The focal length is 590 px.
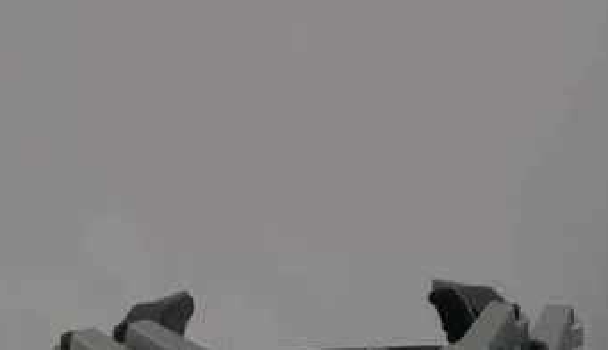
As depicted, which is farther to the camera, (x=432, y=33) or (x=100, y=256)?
(x=100, y=256)

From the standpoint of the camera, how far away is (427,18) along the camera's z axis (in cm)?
50.0

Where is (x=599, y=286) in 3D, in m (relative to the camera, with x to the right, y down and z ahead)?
(0.267, 0.100, 0.540)

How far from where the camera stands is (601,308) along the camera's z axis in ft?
1.78

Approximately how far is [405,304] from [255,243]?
0.15 m

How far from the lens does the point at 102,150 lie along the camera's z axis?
53.1 centimetres

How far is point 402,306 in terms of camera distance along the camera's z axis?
55.1 centimetres

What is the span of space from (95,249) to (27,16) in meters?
0.22

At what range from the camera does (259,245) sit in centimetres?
54.4

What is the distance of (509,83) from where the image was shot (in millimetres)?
508

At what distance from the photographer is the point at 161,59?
0.51 m

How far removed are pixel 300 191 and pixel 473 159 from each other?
0.509 ft

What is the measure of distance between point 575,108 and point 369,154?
7.07 inches

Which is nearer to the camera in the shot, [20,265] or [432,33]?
[432,33]

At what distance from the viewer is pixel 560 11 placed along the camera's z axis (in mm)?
496

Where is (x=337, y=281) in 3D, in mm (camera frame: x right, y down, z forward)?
(31, 98, 549)

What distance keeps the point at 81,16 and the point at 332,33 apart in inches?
8.73

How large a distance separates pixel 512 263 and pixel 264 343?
242 mm

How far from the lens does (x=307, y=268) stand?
1.795ft

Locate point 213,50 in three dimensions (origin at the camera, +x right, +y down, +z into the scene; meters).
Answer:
(-0.080, -0.108, 0.510)
